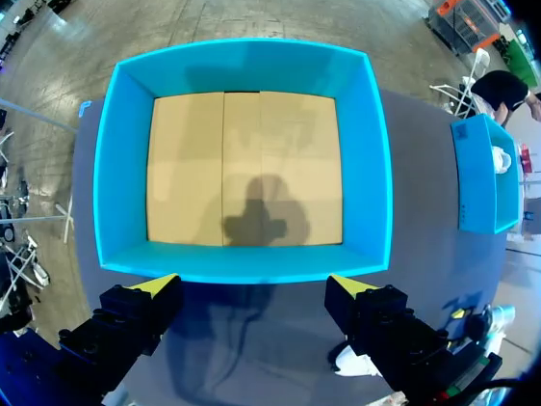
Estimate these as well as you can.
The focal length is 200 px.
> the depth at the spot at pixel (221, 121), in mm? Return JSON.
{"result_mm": 331}
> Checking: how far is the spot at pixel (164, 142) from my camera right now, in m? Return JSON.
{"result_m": 0.322}
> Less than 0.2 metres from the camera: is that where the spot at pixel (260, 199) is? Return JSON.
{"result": false}
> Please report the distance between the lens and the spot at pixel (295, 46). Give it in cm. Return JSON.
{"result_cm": 21.1}
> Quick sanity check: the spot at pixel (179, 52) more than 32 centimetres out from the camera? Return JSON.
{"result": false}
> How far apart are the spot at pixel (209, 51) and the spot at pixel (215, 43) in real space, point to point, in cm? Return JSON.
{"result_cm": 1.9}
